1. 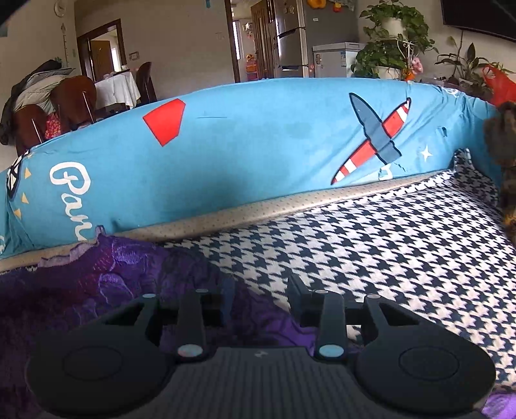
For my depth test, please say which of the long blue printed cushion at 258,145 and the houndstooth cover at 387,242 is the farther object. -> That's the long blue printed cushion.
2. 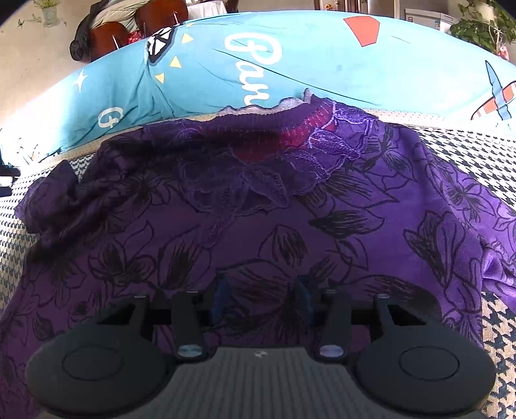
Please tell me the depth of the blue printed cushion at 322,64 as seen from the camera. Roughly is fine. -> It's roughly 287 mm from the lens.
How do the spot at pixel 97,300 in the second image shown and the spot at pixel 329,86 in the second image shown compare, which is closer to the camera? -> The spot at pixel 97,300 in the second image shown is nearer the lens.
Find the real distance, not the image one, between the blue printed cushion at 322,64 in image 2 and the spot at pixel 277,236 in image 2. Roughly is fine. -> Approximately 274 mm.
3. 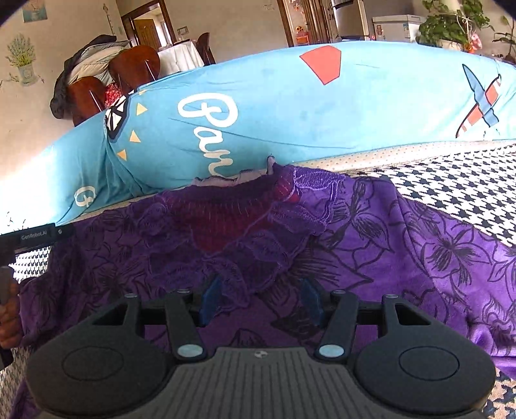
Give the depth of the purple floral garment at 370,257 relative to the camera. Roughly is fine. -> Depth: 190 mm.
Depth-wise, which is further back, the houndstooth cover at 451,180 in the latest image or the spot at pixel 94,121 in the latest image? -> The spot at pixel 94,121 in the latest image sits farther back.
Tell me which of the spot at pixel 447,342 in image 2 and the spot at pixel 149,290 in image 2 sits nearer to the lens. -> The spot at pixel 447,342 in image 2 is closer to the camera.
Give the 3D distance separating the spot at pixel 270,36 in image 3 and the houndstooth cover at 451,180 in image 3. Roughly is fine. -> Somewhere around 3911 mm.
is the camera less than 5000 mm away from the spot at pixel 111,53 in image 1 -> Yes
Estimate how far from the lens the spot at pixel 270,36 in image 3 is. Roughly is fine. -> 2896 mm.
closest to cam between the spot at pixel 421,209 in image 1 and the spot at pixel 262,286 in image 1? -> That would be the spot at pixel 262,286 in image 1.
